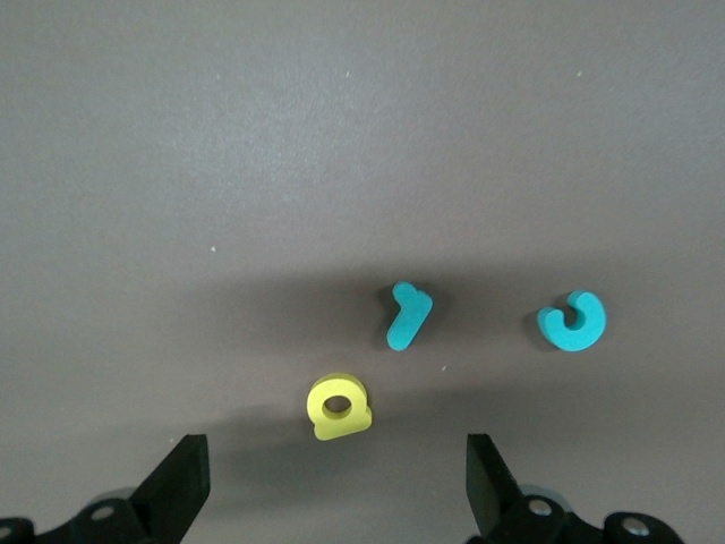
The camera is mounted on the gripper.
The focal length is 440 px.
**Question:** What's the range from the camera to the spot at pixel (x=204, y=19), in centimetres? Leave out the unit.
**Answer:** 16.5

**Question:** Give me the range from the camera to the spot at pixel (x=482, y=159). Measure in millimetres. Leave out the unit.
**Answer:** 175

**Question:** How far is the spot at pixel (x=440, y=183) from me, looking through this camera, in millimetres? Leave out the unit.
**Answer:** 176

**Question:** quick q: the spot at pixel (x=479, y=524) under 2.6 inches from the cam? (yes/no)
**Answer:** no

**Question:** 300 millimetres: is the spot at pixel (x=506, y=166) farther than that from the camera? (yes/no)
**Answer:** no

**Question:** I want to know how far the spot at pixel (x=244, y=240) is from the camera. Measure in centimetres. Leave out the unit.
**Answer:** 17.7

